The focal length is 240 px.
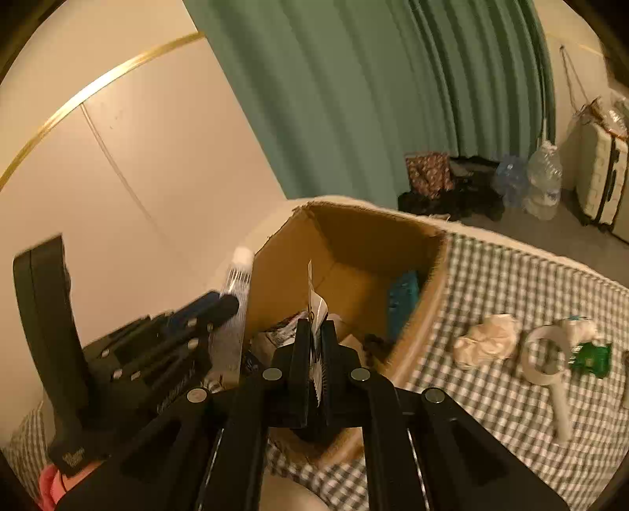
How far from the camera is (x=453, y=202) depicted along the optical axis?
3.899 feet

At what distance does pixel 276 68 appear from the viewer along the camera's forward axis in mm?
542

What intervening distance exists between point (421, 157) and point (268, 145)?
1.04 metres

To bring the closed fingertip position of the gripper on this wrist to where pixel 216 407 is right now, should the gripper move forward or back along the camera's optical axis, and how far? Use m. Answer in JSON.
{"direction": "back", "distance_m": 0.066}

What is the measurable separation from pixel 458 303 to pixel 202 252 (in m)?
0.54

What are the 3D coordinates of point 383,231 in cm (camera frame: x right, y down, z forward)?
(8.4, -3.9, 29.4)

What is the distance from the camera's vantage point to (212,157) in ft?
1.58

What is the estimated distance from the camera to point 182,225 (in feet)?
1.60

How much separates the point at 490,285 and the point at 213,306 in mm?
364

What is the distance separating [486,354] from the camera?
224 mm

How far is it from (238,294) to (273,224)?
1.527ft

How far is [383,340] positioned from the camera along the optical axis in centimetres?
30.6

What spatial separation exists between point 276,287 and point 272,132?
57.1 centimetres

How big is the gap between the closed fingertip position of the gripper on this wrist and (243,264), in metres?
0.09

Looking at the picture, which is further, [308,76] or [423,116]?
[423,116]

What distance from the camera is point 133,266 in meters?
0.43

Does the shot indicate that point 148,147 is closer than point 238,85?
Yes

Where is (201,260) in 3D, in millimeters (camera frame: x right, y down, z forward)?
(-278, -4, 549)

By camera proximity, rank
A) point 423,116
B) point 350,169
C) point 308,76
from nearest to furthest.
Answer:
point 308,76, point 350,169, point 423,116

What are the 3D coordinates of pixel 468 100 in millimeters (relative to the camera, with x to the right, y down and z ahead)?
(1099, -1159, 1188)

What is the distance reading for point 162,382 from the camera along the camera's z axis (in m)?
0.09

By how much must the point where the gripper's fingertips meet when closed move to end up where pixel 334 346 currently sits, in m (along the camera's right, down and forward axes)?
(0.007, -0.001, -0.031)

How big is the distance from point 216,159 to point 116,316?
0.44 m

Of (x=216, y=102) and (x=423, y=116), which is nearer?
(x=216, y=102)

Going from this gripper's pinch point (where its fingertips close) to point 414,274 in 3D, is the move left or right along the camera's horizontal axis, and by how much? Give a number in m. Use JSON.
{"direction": "right", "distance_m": 0.127}

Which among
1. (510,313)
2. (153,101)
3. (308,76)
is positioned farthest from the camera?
(308,76)

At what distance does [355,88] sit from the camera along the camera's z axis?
760mm
